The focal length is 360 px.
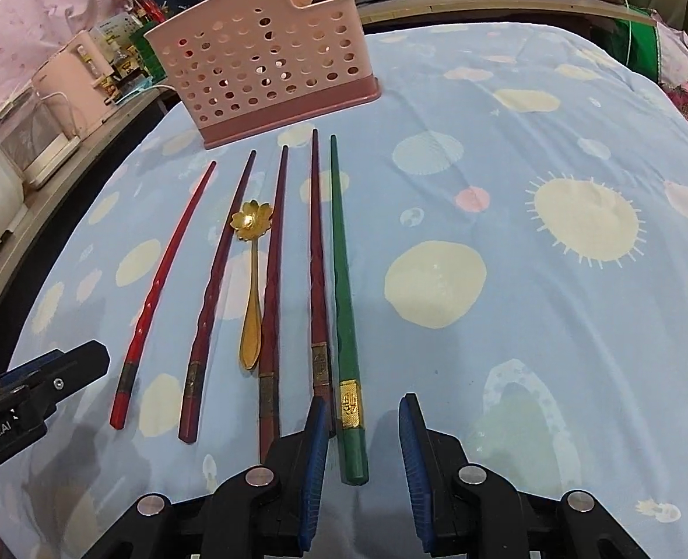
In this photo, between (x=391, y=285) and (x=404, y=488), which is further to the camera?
(x=391, y=285)

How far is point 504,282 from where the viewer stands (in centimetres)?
14.8

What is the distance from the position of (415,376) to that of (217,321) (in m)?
0.108

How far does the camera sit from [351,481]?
0.114 m

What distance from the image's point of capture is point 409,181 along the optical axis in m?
0.208

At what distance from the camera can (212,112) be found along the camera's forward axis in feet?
1.016

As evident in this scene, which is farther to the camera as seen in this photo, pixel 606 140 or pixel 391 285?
pixel 606 140

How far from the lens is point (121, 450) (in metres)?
0.150

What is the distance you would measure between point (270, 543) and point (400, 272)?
13.0cm

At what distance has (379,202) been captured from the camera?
0.667ft

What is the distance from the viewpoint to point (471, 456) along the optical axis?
10.9cm

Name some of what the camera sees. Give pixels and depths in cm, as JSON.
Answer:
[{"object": "pink basket", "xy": [266, 52], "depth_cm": 26.2}, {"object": "green chopstick", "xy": [343, 299], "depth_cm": 16.5}]

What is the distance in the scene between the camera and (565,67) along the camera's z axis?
0.914 feet

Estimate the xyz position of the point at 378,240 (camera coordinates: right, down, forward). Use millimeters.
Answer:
(17, -20, 185)

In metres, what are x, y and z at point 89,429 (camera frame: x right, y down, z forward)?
(-0.157, 0.085, 0.165)

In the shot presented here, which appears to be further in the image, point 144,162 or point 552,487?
point 144,162

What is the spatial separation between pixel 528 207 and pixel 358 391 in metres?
0.128

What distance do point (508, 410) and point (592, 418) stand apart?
0.034m
